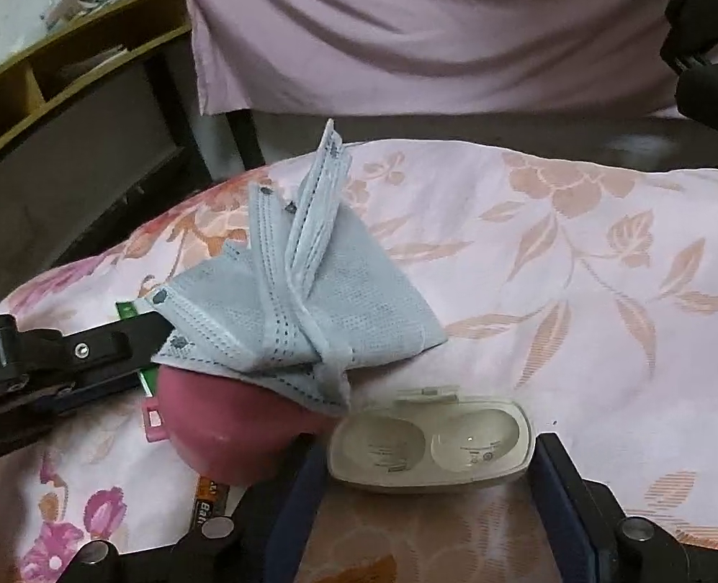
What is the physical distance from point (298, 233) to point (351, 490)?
74 mm

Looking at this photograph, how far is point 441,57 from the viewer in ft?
2.623

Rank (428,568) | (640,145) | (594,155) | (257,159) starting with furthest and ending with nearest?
1. (257,159)
2. (594,155)
3. (640,145)
4. (428,568)

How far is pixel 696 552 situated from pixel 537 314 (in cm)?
9.4

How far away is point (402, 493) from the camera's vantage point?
10.8cm

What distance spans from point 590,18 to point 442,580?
872 mm

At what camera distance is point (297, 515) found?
0.294 ft

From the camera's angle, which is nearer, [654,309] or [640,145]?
[654,309]

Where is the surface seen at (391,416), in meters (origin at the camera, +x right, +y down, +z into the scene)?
(0.009, 0.035, 0.122)

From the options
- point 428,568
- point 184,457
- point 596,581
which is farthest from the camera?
point 184,457

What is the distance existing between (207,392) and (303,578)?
5.6 cm

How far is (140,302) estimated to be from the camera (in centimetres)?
20.3

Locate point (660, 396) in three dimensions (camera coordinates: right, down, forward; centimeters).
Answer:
(8.5, 2.9, 10.2)

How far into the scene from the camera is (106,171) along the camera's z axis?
1.179 m

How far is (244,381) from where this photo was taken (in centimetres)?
11.6

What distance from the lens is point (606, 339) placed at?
122 mm

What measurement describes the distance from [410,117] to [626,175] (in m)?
0.934

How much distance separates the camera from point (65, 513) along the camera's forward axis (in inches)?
4.81

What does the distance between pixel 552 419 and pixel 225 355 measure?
3.67 inches

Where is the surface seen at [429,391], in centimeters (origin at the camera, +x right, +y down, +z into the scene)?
(2.0, 2.9, 12.5)

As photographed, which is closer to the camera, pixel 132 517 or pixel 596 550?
pixel 596 550

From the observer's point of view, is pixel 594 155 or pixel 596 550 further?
pixel 594 155

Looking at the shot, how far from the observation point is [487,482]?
0.334 ft
